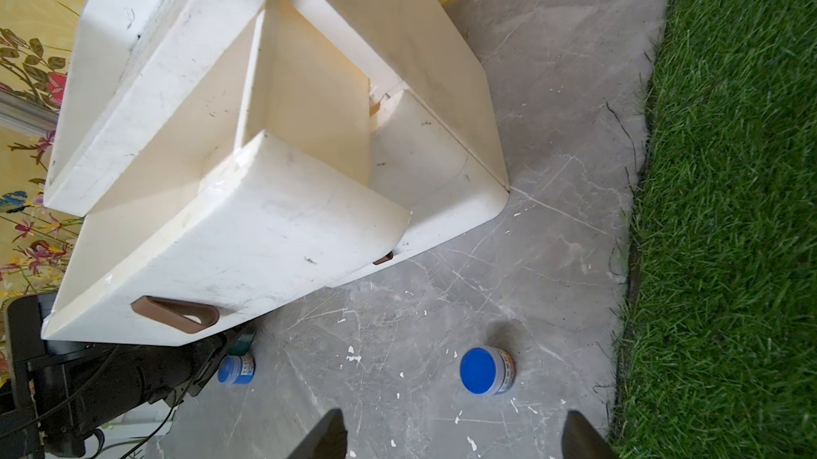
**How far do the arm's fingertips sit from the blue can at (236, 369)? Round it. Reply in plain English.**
The distance from the fingertips to the blue can at (236, 369) is 45 cm.

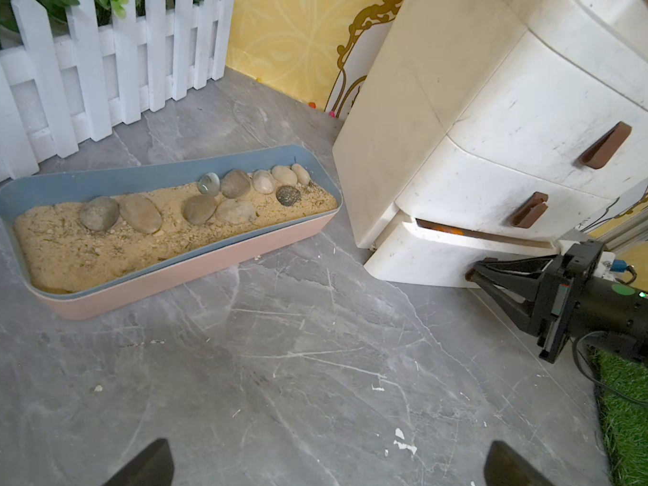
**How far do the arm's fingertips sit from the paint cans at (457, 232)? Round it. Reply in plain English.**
The distance from the fingertips to the paint cans at (457, 232) is 31 cm.

